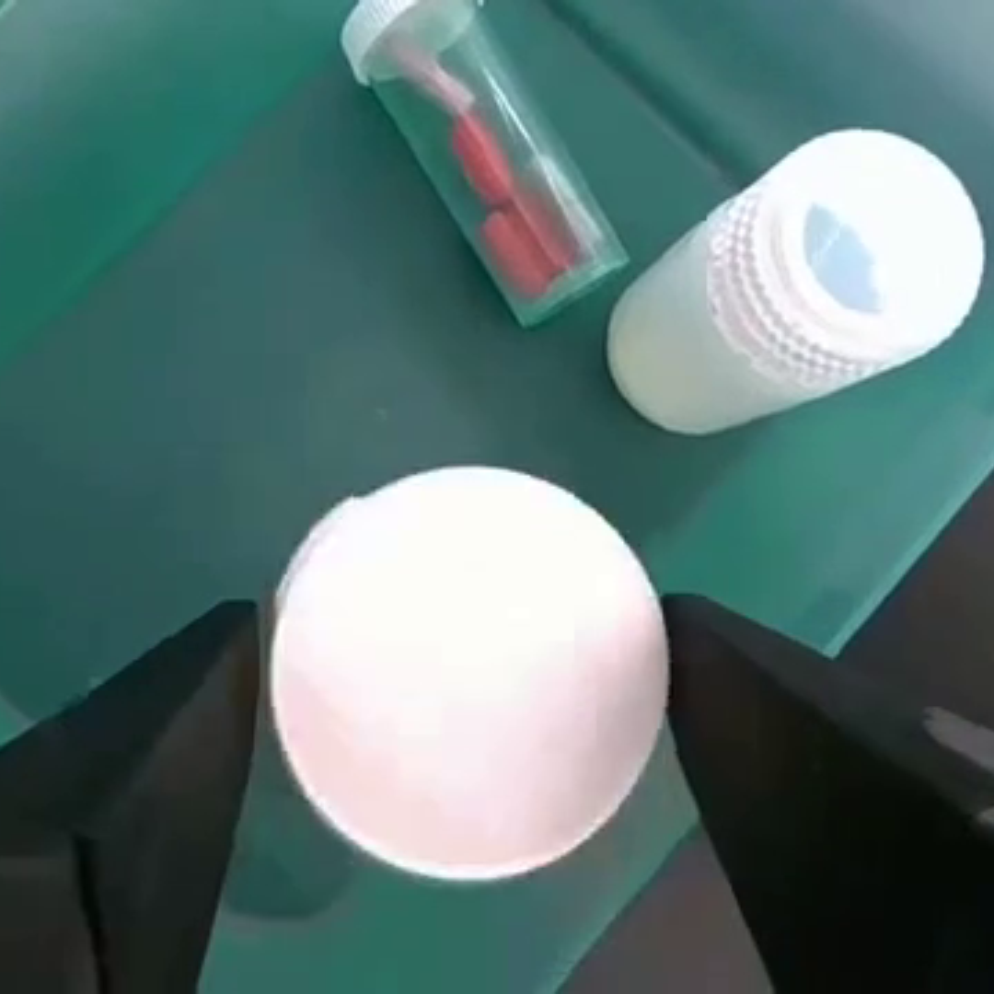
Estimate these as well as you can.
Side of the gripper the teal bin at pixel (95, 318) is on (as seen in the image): left
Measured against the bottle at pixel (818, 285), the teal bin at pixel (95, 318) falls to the left in the image.
